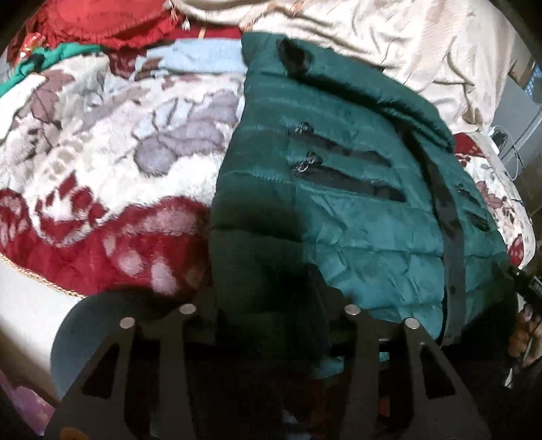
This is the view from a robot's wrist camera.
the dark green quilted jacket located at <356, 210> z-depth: 13.3 cm.
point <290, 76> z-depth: 20.7 cm.
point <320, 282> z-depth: 9.2 cm.
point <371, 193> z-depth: 14.5 cm.
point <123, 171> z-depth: 14.2 cm.
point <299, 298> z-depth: 9.4 cm.
